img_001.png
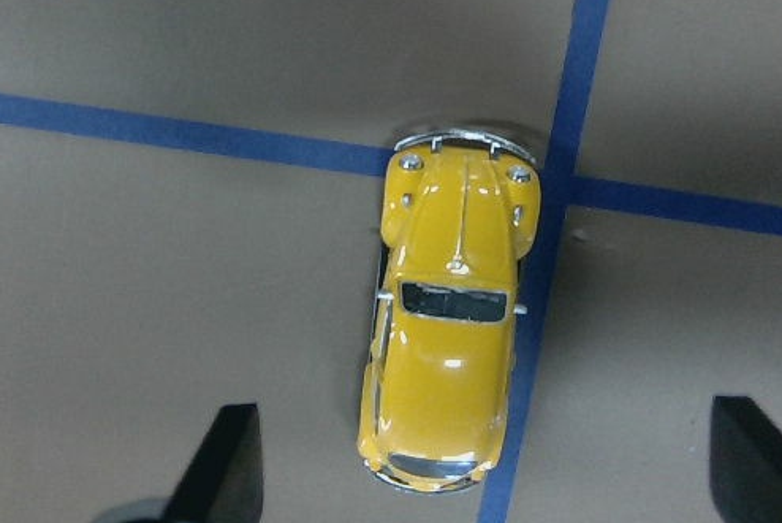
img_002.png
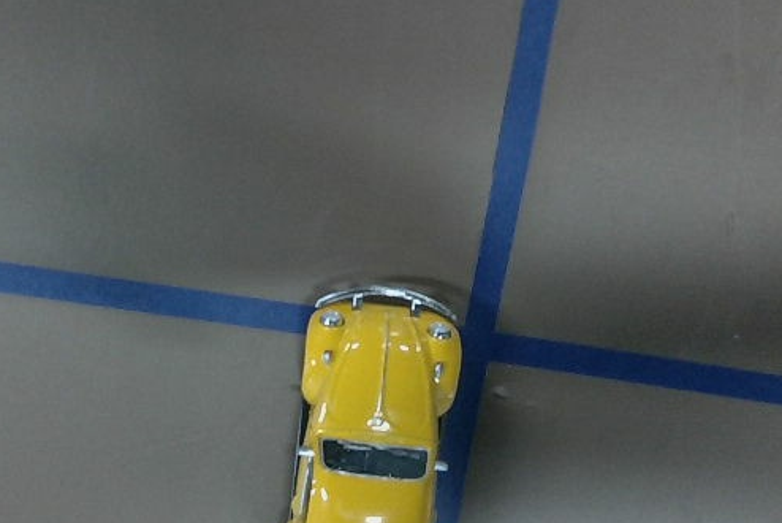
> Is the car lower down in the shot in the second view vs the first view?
Yes
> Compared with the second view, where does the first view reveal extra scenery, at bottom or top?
Bottom
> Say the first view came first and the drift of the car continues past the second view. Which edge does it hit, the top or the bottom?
The bottom
